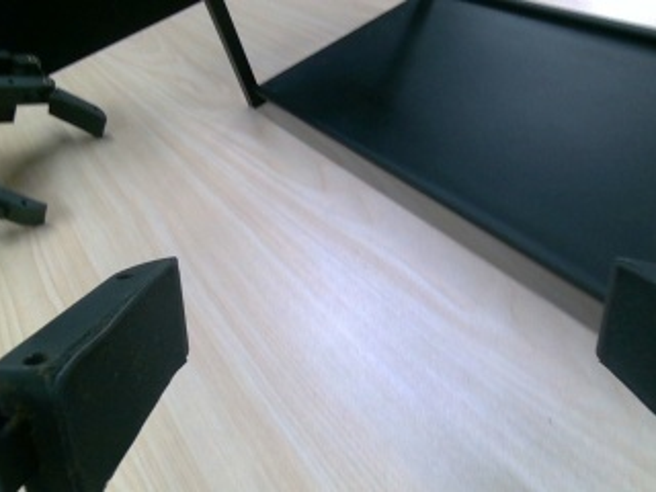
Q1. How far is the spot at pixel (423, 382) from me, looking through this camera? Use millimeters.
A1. Roughly 169 millimeters.

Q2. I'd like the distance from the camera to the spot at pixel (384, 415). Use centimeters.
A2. Roughly 16.4 centimeters.

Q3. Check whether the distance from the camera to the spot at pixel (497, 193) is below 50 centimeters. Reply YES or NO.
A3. YES.

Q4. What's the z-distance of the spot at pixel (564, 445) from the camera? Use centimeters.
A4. Roughly 14.5 centimeters.

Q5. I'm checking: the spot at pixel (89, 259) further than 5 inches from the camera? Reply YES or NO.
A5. YES.

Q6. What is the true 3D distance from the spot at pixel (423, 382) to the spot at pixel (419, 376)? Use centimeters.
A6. Roughly 0.3 centimeters.

